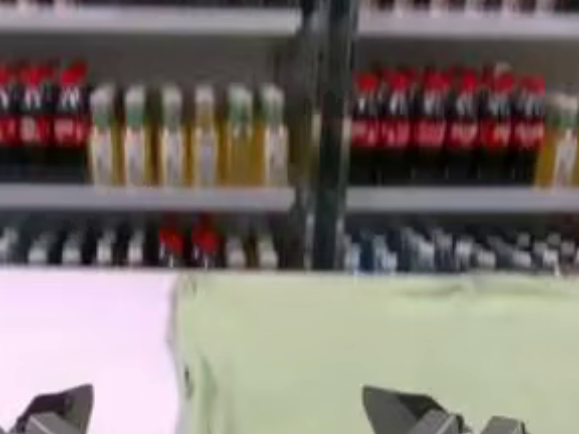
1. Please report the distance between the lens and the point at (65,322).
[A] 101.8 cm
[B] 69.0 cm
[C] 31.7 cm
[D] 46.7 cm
D
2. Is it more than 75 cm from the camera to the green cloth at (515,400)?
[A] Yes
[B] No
B
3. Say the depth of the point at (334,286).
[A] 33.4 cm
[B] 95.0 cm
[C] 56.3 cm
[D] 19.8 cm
C
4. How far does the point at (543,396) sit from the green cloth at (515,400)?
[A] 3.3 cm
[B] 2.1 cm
B
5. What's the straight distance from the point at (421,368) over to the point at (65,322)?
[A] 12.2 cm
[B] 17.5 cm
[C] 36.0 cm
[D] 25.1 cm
D
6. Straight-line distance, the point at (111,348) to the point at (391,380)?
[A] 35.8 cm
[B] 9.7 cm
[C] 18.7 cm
C
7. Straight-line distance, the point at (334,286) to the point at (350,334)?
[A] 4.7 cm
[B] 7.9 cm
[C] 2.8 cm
B
